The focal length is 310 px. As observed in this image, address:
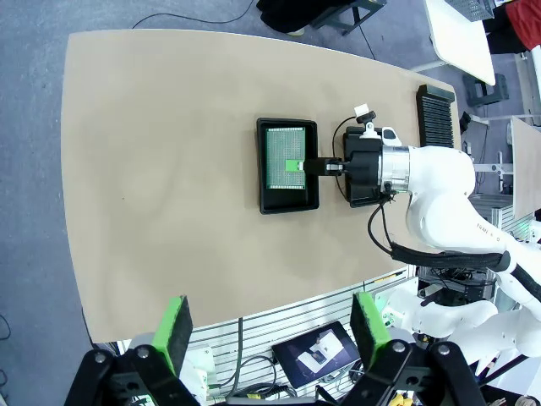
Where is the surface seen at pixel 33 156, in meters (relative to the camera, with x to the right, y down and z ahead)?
(-1.064, -0.228, 1.055)

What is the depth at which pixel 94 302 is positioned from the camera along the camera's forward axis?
48.1 cm

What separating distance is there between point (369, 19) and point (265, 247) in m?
2.084

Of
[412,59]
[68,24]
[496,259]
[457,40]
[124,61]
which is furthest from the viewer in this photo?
[412,59]

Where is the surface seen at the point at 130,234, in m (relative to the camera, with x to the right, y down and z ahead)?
(-0.252, 0.050, 0.508)

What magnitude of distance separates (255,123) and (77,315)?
1.288 metres

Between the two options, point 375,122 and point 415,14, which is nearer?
point 375,122

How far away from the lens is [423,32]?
2.171 m

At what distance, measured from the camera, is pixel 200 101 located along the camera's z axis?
544 millimetres

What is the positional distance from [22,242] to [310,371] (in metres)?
1.316

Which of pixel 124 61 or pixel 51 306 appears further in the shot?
pixel 51 306

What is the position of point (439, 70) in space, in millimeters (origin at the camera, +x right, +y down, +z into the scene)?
(1579, -1271, 2331)

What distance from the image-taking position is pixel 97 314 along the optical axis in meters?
0.484

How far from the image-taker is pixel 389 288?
1018 millimetres

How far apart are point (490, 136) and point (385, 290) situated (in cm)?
299.1

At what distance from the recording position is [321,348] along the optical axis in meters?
0.834

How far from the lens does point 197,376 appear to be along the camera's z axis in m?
0.670

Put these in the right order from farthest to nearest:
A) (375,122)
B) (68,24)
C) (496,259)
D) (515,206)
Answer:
(515,206) > (68,24) > (375,122) > (496,259)

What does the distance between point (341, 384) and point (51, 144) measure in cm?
155.2

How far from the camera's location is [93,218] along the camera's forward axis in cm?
47.5

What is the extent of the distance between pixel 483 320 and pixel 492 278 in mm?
1138

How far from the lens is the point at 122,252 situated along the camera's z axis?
50.3cm

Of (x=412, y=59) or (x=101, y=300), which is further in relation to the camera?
(x=412, y=59)
